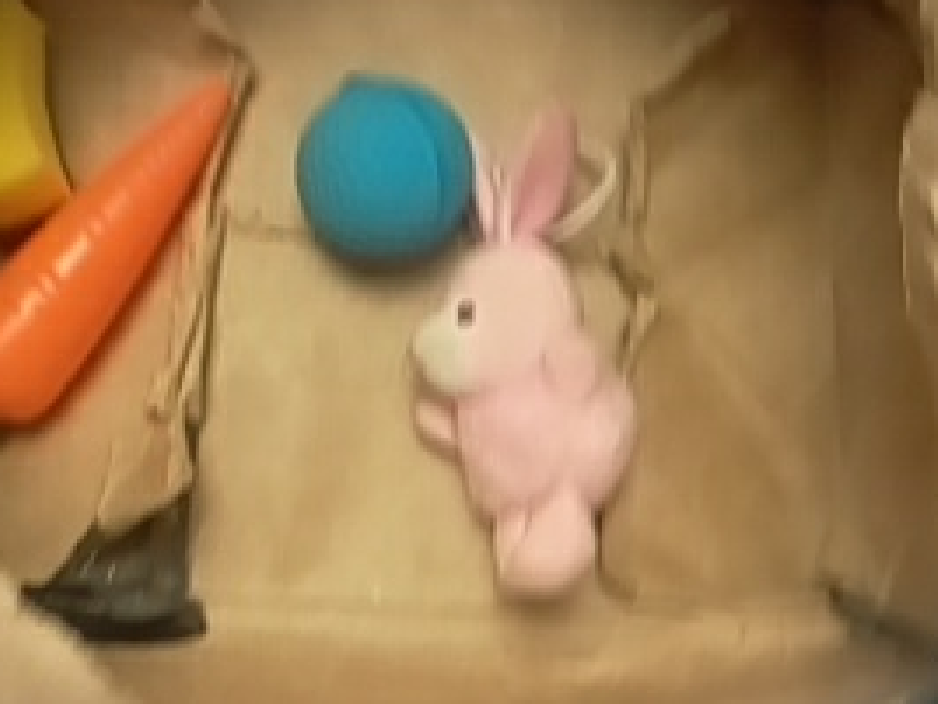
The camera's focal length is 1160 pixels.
Depth to the pink bunny, please. Report lengths in centimetres. Number only.
=> 25.3
How broad is the blue ball? Report lengths in centimetres. Number only.
=> 4.0
Distance of the pink bunny located at [523, 401] relative to the blue ball located at [379, 162]? Report lengths in centimetres. Number only.
=> 6.1
i need the depth for the blue ball
Report lengths in centimetres. Number only.
=> 25.2
